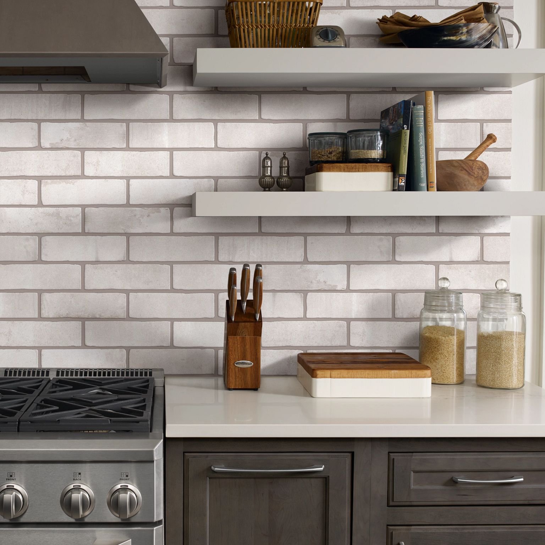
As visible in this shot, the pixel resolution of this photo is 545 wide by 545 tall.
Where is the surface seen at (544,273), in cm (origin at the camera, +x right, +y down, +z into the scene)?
(98, 0, 214)

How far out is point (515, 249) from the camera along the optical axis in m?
2.14

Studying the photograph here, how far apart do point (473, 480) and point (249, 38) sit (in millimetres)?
1399

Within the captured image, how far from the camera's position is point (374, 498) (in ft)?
4.88

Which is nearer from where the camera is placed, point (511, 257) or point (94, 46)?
point (94, 46)

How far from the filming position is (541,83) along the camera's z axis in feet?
7.00

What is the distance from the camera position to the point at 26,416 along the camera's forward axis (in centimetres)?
145

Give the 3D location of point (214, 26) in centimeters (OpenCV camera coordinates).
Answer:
(-19, -83, 200)

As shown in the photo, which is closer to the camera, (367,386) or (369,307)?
(367,386)

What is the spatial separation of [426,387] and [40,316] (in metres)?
1.28

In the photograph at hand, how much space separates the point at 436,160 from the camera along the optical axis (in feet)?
6.76

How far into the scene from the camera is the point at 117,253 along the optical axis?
6.64ft

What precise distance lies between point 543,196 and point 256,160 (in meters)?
0.92

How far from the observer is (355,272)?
2068 millimetres

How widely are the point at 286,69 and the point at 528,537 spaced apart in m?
1.43

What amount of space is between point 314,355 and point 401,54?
973 mm

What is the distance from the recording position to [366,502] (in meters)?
1.49

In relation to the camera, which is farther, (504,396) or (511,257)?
(511,257)

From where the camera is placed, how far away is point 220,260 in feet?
6.72

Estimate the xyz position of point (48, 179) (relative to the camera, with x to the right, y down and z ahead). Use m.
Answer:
(-0.75, -0.31, 2.00)

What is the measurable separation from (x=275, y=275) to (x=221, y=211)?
380 mm
